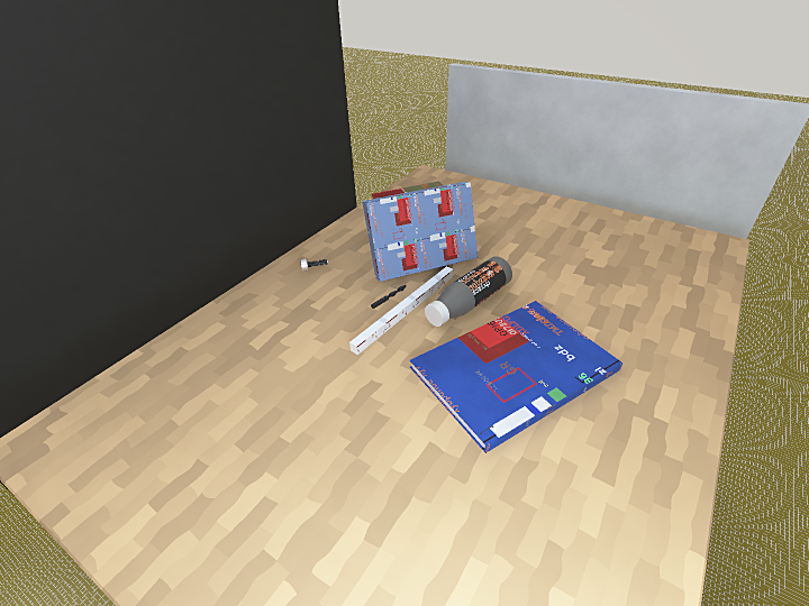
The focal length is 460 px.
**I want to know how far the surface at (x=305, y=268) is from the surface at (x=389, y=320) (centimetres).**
17.9

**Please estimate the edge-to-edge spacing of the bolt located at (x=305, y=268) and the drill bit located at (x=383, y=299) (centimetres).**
11.7

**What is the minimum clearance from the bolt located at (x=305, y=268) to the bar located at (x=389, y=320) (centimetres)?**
15.0

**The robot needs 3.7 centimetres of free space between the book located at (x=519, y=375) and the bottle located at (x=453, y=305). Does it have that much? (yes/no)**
no

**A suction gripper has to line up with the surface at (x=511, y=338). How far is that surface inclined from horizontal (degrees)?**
0

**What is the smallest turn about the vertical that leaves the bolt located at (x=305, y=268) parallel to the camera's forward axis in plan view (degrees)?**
76

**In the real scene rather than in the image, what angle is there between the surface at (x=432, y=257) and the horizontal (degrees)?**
69

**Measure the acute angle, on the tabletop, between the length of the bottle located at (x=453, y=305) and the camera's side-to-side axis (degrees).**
45

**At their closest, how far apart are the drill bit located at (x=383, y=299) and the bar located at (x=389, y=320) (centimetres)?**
2.4

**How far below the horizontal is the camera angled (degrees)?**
39

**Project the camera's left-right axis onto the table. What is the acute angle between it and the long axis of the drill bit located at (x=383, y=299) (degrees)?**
45

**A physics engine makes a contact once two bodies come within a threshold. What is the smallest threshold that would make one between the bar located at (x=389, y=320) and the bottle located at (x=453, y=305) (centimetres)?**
2.8

